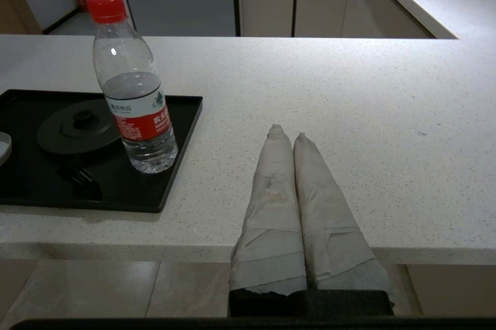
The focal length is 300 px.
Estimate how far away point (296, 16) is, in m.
1.84
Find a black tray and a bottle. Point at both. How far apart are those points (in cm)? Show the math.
Black tray: pixel (27, 182), depth ≈ 39.1 cm
Bottle: pixel (129, 80), depth ≈ 31.5 cm
Gap in the image plane ≈ 20.6 cm
Depth gap = 39.1 − 31.5 = 7.6 cm
Total distance = √(gap in the image plane² + depth gap²) = √(20.6² + 7.6²) = 22.0 cm
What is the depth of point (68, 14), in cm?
341.8
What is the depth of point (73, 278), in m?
1.12
